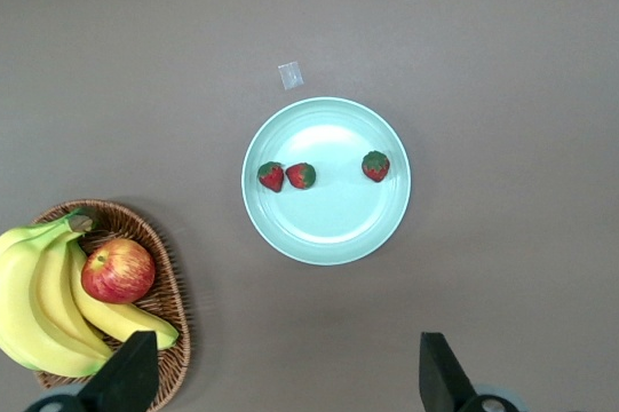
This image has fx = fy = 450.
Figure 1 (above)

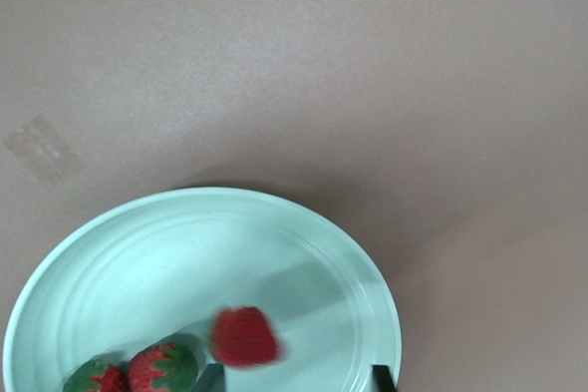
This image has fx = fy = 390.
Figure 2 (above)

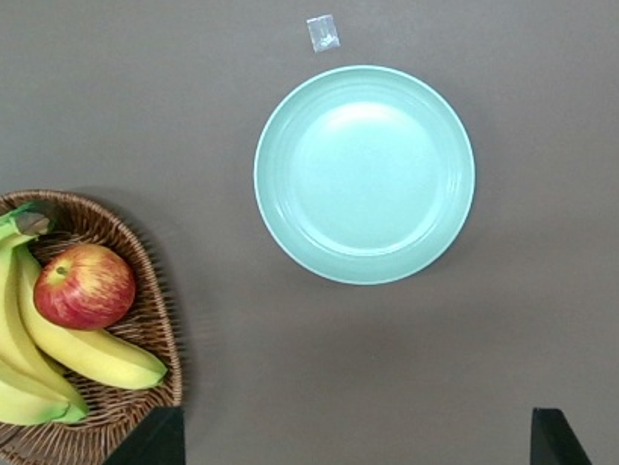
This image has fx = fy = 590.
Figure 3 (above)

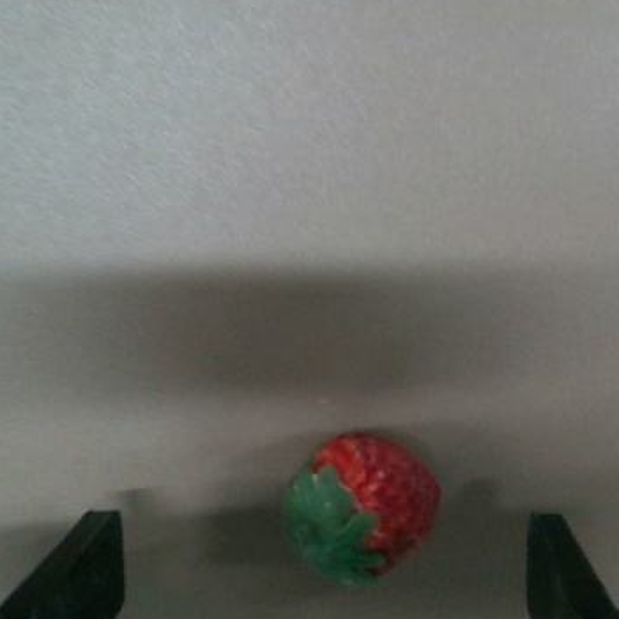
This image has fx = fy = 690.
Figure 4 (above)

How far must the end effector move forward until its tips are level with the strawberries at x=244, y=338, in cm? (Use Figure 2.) 3.0 centimetres
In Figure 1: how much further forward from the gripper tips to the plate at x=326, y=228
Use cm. 37.4 centimetres
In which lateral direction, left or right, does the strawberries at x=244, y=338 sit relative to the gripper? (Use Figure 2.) left
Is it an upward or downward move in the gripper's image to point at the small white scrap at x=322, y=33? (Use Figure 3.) up
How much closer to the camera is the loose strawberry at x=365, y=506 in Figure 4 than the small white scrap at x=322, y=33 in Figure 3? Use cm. 38.8 centimetres
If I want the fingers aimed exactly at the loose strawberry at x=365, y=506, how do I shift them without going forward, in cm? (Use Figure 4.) 0.9 centimetres right and 1.2 centimetres up
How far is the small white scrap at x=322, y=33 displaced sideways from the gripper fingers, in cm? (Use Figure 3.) 5.8 centimetres left
